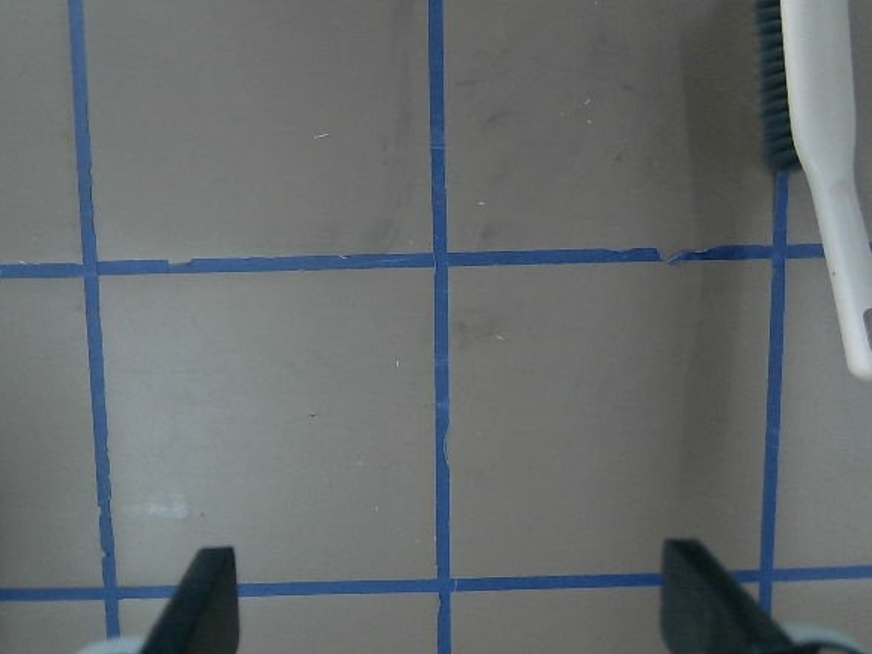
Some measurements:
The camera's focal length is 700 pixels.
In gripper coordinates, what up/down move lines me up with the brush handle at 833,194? You'd move 99 mm up.
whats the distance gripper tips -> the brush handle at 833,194 391 mm, roughly.
